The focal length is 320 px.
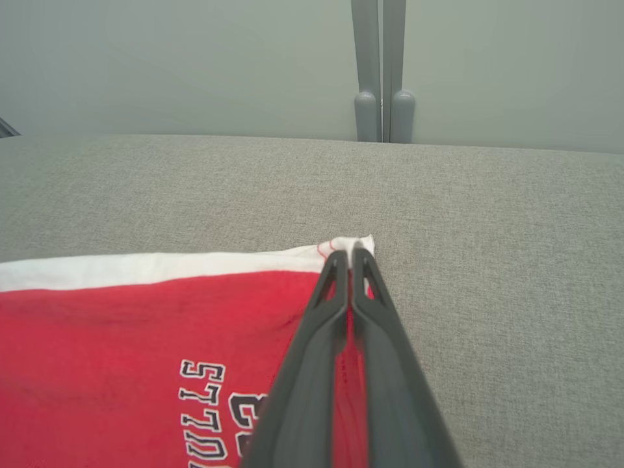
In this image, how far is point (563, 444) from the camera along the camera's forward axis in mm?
161

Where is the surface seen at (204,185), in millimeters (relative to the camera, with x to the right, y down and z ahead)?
(-103, -47, 318)

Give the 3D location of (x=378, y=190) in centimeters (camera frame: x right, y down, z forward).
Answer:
(6.0, -3.8, 28.1)

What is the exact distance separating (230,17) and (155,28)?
14.5 centimetres

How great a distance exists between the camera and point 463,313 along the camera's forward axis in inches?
8.15

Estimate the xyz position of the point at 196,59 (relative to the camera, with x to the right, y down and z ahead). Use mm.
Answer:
(-203, -309, 576)

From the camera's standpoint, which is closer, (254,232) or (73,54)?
(254,232)

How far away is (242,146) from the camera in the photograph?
0.356 m

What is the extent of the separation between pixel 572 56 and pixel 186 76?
2.101 feet

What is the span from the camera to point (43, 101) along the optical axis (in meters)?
0.767

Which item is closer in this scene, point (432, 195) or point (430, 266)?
point (430, 266)

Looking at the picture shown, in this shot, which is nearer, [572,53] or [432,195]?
[432,195]

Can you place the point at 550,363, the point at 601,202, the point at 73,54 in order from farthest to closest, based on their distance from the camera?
the point at 73,54 → the point at 601,202 → the point at 550,363

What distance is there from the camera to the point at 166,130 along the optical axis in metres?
0.758

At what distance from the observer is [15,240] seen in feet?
1.039

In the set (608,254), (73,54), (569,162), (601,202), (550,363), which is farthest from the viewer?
(73,54)

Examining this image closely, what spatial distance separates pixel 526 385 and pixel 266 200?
23.7 centimetres

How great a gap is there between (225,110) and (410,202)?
20.61 inches

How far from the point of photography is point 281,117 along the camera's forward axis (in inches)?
25.39

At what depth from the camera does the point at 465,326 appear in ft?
0.663

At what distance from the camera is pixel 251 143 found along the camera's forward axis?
1.172ft

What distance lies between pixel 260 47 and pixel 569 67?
476 mm

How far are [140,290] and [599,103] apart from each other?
2.165 feet
